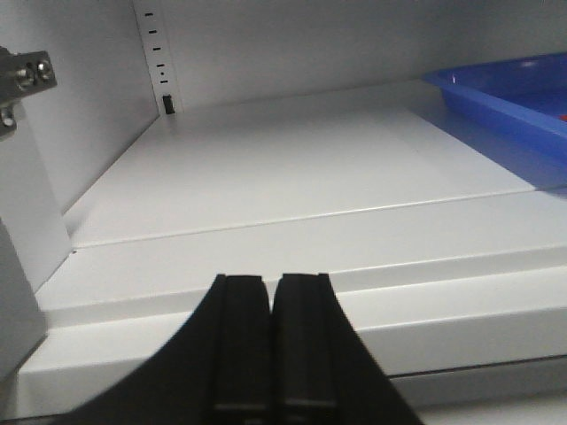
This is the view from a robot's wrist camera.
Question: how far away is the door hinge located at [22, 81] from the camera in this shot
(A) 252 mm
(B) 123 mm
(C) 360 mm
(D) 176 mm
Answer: (D)

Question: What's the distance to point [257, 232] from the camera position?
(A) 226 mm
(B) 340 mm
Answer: (A)

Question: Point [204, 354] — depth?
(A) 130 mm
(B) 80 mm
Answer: (B)

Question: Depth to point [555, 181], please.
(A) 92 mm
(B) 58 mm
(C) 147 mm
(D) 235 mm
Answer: (D)

